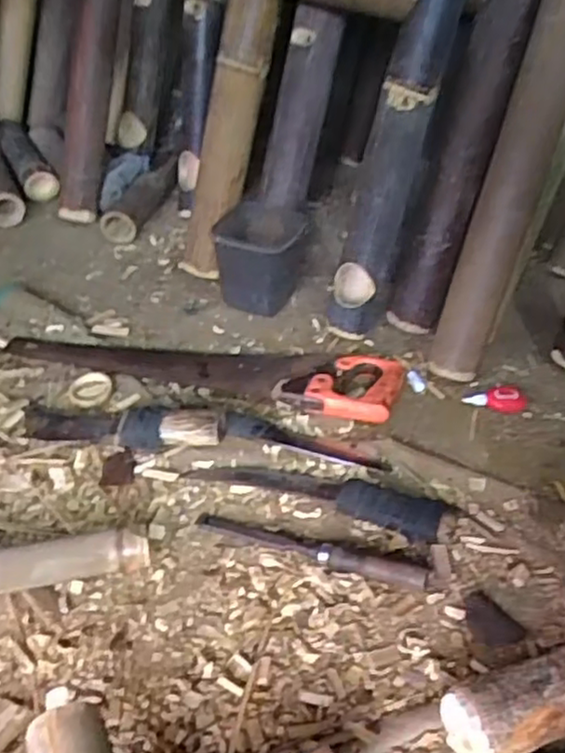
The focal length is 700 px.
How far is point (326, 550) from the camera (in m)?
0.689
